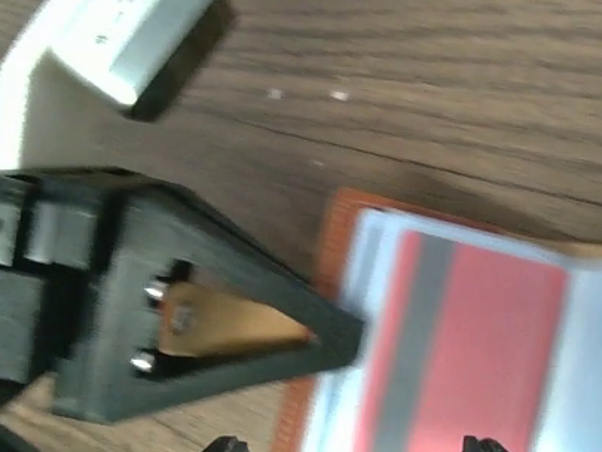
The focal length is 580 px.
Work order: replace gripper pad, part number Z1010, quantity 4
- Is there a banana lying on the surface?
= No, there isn't.
- Does point (x=451, y=174) fall at a range of less than 4 inches from the camera? Return a boolean.
= False
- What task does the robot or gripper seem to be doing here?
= It seems to be reaching toward or handling a flat, layered item lying on a wooden surface.
- camera to point (x=403, y=250) distance pls
(Unit: inches) Roughly is fine. Digits only.
= 7
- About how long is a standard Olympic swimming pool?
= A standard Olympic swimming pool is 50 metres long.
- Quick check: how far is the red card at (x=460, y=391) from point (x=235, y=363), in inches? Roughly is fine. Digits only.
= 3
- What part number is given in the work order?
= Z1010
- Estimate the distance from the camera to the red card at (x=460, y=391). (Unit: inches) Roughly is fine. Digits only.
= 7
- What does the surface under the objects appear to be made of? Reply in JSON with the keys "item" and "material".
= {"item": "surface", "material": "wood"}
